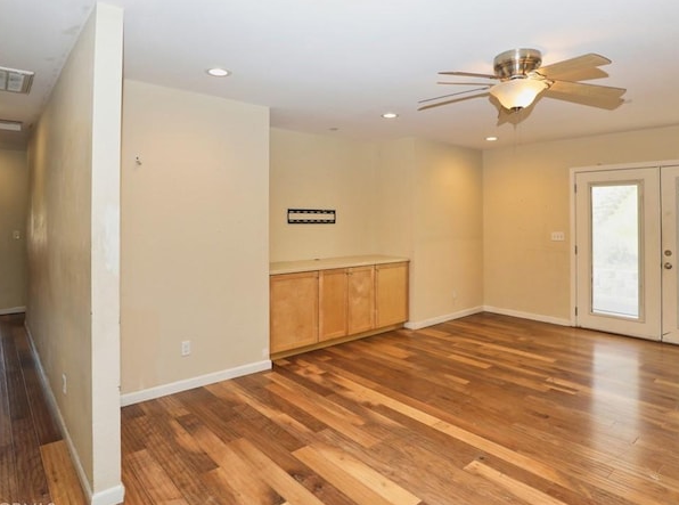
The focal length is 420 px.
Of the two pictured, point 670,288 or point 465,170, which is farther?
point 465,170

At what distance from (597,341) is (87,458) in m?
5.15

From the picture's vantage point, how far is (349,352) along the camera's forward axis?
4567mm

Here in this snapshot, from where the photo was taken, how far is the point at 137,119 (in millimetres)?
3184

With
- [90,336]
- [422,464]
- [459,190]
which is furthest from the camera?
[459,190]

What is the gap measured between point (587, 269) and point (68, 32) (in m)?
5.89

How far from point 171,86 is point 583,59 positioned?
284cm

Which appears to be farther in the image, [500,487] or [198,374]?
[198,374]

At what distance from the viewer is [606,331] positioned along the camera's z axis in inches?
210

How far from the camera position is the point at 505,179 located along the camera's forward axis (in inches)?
245

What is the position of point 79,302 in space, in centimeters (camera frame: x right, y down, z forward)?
(-141, 27, 225)

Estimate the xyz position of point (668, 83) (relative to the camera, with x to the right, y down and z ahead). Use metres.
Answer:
(2.58, -1.32, 3.30)

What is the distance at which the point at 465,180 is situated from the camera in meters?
6.16

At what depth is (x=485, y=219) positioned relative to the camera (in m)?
6.49

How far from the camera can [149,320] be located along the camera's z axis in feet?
10.8

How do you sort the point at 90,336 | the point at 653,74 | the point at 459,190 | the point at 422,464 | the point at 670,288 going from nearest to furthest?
the point at 90,336
the point at 422,464
the point at 653,74
the point at 670,288
the point at 459,190

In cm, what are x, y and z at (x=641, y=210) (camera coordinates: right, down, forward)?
(360, -50, 502)

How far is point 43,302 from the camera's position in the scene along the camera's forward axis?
3632 millimetres

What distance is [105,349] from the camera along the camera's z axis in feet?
6.66

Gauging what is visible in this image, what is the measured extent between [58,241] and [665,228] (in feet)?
19.8

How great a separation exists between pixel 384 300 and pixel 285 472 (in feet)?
9.99

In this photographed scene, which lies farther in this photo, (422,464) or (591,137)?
(591,137)

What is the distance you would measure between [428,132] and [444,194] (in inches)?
42.3
